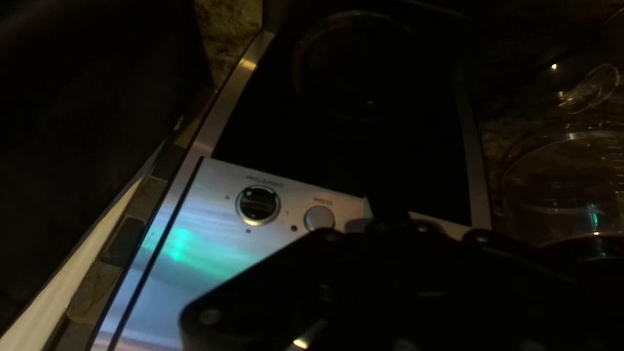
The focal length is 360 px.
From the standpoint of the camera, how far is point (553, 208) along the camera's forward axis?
1.416 ft

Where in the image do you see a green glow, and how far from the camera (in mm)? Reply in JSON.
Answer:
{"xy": [179, 246], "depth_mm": 154}

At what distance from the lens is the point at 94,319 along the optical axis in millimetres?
304

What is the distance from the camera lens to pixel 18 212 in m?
0.271

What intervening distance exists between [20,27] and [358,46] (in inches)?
10.23

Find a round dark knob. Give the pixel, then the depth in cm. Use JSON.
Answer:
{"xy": [258, 205], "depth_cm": 16.2}

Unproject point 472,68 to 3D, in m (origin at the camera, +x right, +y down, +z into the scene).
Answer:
(0.143, -0.099, 0.325)

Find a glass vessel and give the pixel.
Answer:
[570,194]

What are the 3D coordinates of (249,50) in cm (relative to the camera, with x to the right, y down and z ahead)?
(-5.3, -10.2, 29.0)

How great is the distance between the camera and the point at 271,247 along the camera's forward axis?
0.509 feet

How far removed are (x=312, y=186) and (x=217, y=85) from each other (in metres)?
0.341

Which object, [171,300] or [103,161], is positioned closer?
[171,300]

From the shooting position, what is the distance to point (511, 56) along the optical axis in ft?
1.145

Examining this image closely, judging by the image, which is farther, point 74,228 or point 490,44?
point 490,44

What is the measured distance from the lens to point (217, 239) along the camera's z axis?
0.507 ft

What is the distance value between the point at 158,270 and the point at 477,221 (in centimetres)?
17.8

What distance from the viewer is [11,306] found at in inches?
11.18

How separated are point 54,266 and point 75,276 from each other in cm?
1.8

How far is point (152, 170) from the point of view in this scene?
0.386 m

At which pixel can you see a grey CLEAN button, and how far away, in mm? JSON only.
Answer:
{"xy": [319, 218], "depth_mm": 164}

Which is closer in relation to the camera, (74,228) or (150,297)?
(150,297)
